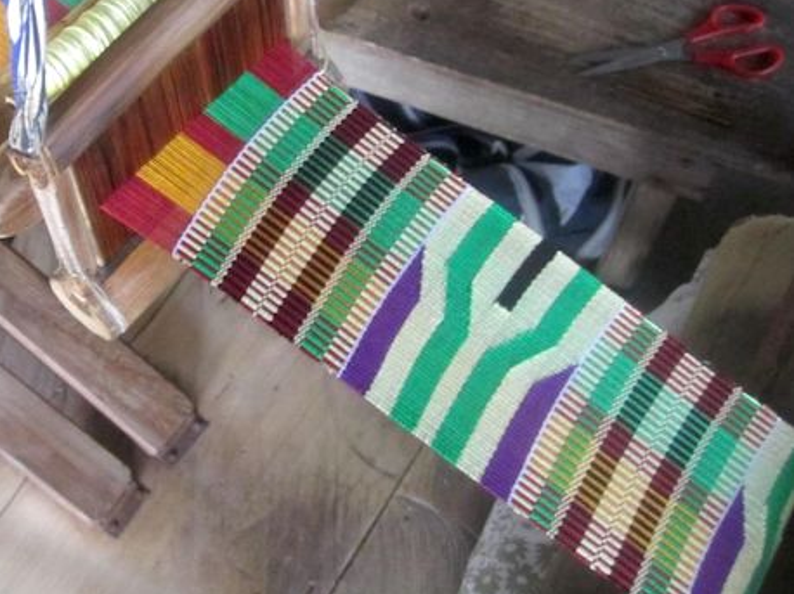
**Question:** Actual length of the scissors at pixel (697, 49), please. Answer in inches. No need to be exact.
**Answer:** roughly 6 inches

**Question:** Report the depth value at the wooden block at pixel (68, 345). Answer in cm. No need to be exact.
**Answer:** roughly 127 centimetres

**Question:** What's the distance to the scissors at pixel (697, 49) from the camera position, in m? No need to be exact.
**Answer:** roughly 1.22 metres

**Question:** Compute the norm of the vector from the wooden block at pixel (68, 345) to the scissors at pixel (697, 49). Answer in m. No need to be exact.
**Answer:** roughly 0.51 metres

